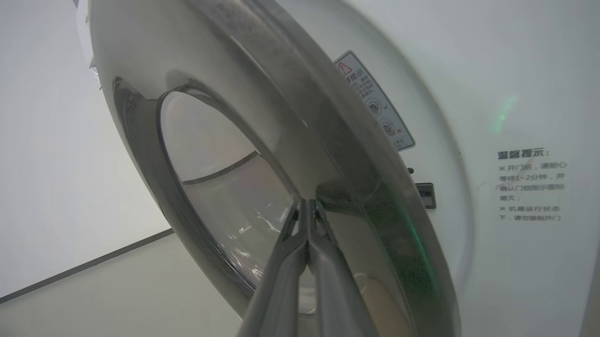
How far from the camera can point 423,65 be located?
0.113m

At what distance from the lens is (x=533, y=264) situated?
0.391 feet

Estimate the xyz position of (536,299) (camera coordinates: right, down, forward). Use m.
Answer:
(0.138, 0.077, 0.125)

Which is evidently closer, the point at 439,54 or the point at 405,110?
the point at 439,54

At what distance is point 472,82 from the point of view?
104mm

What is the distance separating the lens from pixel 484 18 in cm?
9.2

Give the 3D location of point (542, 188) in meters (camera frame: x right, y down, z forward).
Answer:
(0.117, 0.010, 0.104)

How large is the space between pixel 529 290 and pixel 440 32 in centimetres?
15.2

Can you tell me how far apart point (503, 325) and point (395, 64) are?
0.598 ft

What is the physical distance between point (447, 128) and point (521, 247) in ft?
0.255

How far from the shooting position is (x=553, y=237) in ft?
0.357

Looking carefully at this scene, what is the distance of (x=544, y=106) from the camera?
0.304 ft

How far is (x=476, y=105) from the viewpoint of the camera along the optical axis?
4.21 inches

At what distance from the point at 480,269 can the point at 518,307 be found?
0.031 metres

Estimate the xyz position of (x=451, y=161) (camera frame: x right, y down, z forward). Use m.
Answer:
(0.085, -0.004, 0.126)

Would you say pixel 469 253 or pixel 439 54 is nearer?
pixel 439 54

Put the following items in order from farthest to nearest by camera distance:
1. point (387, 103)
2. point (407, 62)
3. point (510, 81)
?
1. point (387, 103)
2. point (407, 62)
3. point (510, 81)

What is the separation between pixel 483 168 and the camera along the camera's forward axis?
4.56 inches

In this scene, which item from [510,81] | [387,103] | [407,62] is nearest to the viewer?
[510,81]

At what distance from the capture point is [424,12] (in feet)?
0.337

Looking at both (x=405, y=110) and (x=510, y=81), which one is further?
(x=405, y=110)

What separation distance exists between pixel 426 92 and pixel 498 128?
0.122 ft

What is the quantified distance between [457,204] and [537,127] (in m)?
0.057
